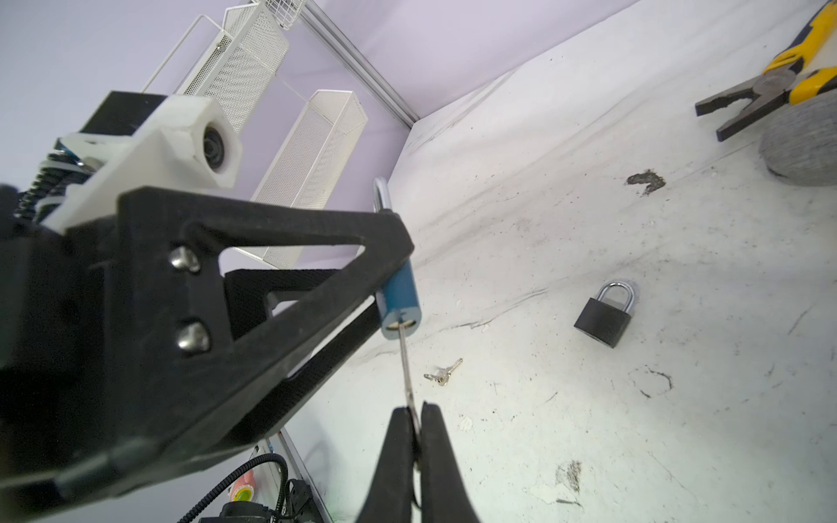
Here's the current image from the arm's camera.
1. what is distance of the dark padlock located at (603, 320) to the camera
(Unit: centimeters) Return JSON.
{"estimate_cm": 24.0}
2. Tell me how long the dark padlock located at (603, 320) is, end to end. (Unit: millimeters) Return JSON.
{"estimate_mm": 53}
